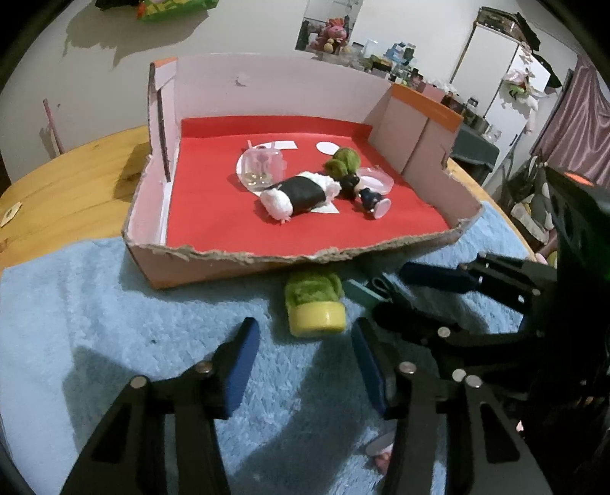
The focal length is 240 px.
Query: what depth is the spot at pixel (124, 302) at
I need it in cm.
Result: roughly 11.1 cm
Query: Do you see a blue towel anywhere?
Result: yes
